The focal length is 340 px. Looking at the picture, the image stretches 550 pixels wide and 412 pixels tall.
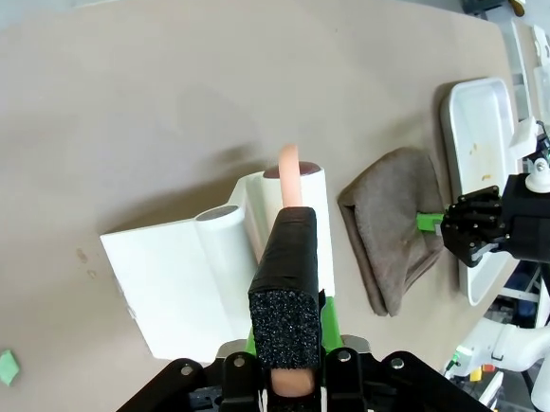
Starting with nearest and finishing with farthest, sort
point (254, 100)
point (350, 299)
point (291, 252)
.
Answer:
point (291, 252) < point (254, 100) < point (350, 299)

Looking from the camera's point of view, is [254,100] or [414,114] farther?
[414,114]

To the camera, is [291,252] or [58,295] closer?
[291,252]

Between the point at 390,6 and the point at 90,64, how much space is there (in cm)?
35.4

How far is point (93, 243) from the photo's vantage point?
0.691 feet

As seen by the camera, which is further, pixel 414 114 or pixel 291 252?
pixel 414 114

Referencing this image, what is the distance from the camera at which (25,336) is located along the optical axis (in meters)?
0.183

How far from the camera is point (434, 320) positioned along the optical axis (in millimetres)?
474

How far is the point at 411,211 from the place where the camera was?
388 millimetres

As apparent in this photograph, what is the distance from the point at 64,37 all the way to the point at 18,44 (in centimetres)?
3.4

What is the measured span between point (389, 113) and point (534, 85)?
1.615m

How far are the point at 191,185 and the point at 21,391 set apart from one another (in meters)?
0.210

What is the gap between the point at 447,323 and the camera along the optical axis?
1.648ft

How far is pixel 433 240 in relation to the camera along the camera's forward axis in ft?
1.357

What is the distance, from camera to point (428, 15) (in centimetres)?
41.9

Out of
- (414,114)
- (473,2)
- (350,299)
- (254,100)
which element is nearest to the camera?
(254,100)

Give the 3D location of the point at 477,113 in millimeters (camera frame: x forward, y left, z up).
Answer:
(511, -350, 160)

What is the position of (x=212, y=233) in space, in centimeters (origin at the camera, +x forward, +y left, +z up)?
(16.4, 3.0, -1.3)

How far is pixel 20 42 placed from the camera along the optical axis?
16.6cm

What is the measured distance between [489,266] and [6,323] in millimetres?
717

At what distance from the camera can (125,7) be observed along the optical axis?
8.07 inches

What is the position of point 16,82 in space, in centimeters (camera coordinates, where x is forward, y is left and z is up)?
(17.0, 16.8, 8.1)

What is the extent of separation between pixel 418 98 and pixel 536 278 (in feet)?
6.699
